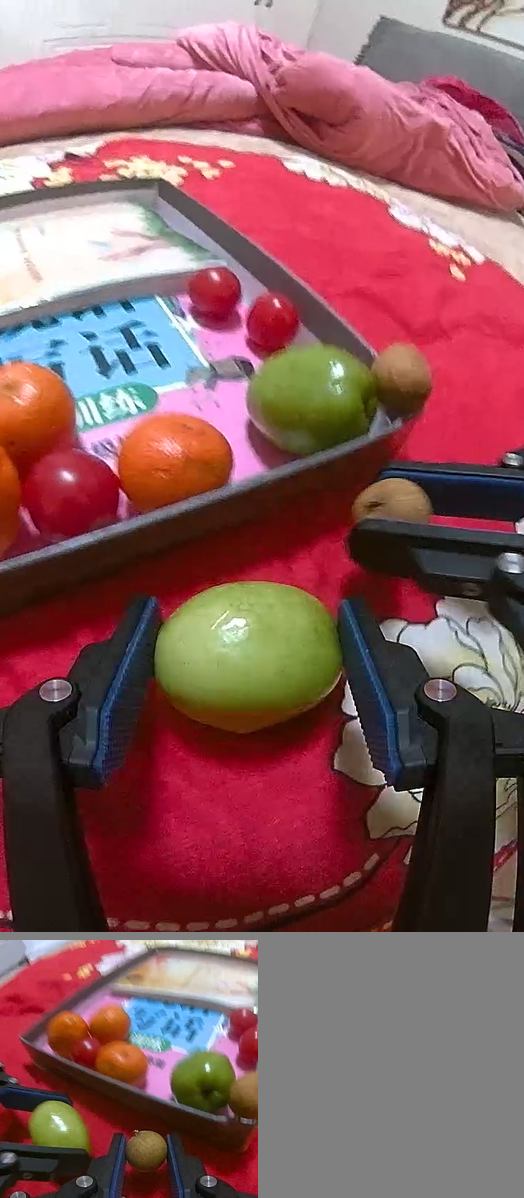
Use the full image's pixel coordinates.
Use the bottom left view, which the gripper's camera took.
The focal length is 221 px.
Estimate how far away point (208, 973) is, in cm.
28.9
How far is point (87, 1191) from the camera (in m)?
0.07
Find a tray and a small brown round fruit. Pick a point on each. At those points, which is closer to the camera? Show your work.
Tray: pixel (135, 1093), depth ≈ 13.5 cm
Small brown round fruit: pixel (146, 1151), depth ≈ 10.6 cm
Depths: 10.6 < 13.5
Closer to the camera: small brown round fruit
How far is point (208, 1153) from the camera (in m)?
0.14
